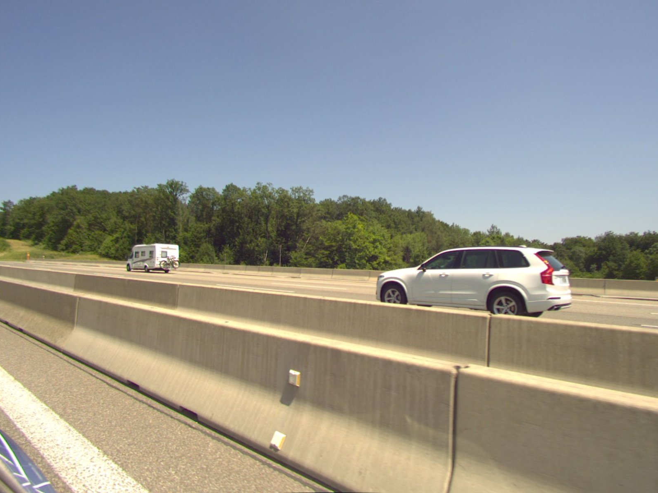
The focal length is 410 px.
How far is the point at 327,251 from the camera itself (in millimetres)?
79605

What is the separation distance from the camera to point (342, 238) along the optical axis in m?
77.3

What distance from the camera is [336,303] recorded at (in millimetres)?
12996

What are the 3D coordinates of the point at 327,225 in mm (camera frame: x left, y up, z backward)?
(354, 3992, -79035)

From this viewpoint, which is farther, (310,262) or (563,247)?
(310,262)

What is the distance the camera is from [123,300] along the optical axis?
30.8ft

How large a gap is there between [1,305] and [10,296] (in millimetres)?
603

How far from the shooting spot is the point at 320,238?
77.3 metres

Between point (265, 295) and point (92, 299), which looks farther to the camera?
point (265, 295)

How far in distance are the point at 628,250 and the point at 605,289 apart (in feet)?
2.80

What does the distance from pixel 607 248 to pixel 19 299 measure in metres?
11.8

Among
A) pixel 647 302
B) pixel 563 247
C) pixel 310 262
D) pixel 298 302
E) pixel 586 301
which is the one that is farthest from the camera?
pixel 310 262

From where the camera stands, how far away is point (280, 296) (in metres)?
15.4

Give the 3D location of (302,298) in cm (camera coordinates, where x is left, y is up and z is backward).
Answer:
(96, -184, -1512)

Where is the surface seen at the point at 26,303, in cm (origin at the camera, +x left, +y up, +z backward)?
(582, -106, -797)

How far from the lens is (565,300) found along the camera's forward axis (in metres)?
8.30

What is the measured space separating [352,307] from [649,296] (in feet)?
22.5

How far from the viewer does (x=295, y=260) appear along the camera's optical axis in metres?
80.1

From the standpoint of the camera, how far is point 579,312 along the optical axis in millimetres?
8101

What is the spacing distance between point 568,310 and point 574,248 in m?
1.28

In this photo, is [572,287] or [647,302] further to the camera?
[572,287]

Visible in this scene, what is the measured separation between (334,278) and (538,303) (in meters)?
22.8

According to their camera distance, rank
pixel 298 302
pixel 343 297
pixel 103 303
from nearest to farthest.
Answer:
pixel 103 303 → pixel 298 302 → pixel 343 297
